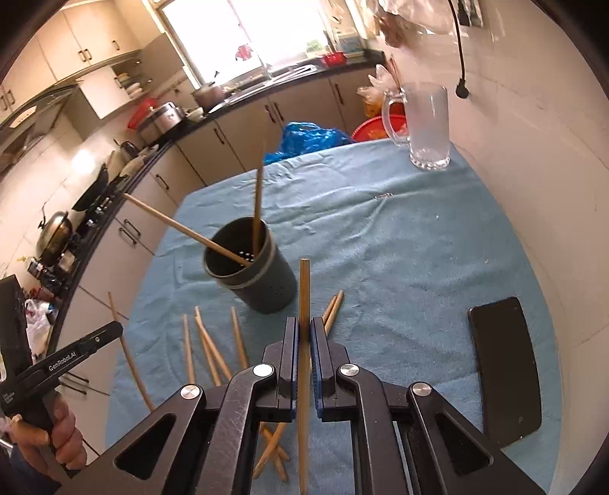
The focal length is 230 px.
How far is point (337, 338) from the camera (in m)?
0.249
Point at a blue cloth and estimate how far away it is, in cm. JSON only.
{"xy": [415, 256], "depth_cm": 27.1}
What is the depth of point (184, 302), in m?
0.362
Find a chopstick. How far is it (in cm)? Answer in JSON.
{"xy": [219, 249], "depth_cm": 25.4}
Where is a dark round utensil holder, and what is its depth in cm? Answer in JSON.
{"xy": [265, 284], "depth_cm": 24.7}
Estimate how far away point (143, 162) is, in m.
1.108
